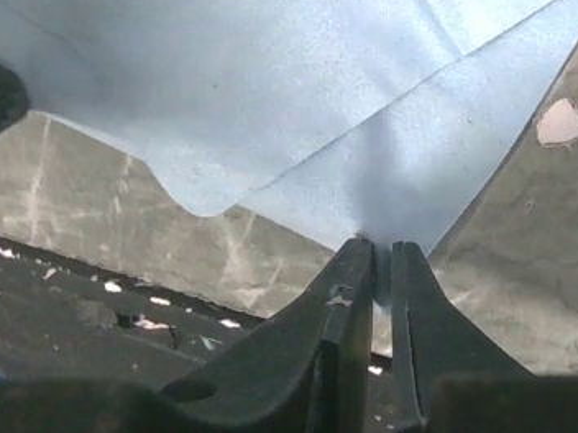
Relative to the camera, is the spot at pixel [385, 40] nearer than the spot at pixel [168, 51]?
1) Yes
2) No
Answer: 1
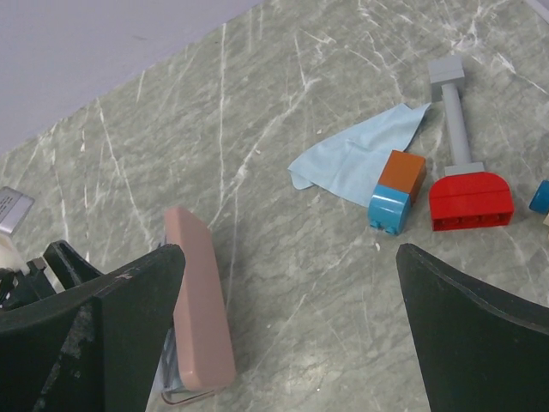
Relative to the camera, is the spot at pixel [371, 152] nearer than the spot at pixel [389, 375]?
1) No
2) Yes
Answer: 1
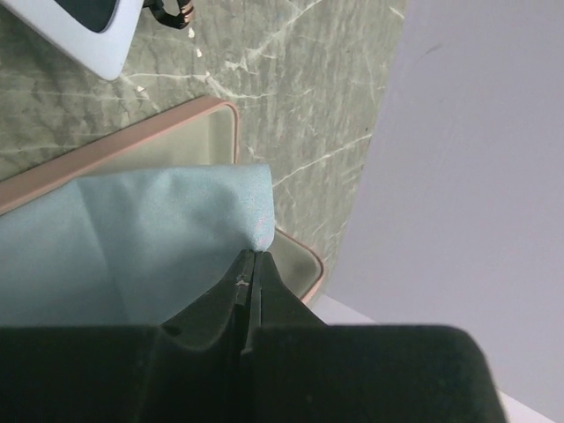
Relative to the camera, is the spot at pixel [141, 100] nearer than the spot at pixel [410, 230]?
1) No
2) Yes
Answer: 2
